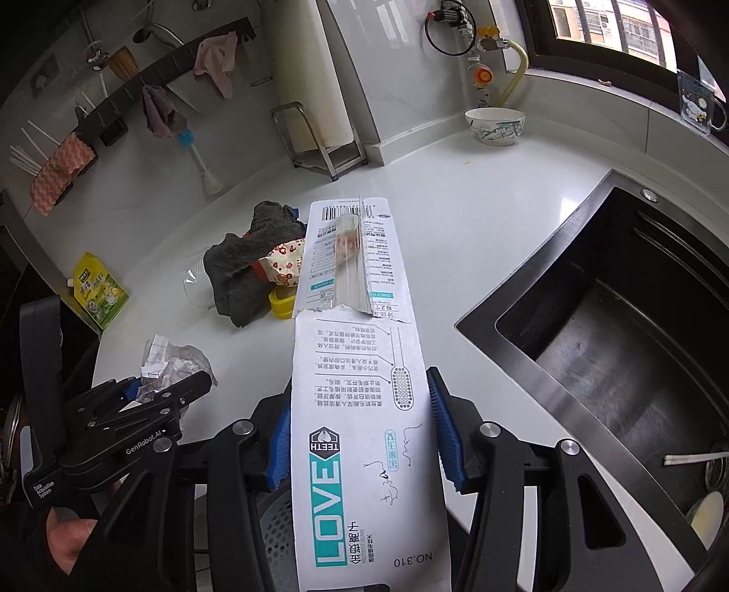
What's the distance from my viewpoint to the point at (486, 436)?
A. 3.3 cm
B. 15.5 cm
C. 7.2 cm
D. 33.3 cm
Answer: C. 7.2 cm
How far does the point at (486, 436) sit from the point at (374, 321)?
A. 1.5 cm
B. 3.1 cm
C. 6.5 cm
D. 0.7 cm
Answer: C. 6.5 cm
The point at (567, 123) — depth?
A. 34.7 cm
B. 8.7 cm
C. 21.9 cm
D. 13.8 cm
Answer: A. 34.7 cm
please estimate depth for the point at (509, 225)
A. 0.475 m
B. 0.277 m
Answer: B. 0.277 m
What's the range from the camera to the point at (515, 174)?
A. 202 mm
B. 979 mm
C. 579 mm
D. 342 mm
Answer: D. 342 mm
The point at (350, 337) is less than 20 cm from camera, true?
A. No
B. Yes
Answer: B. Yes
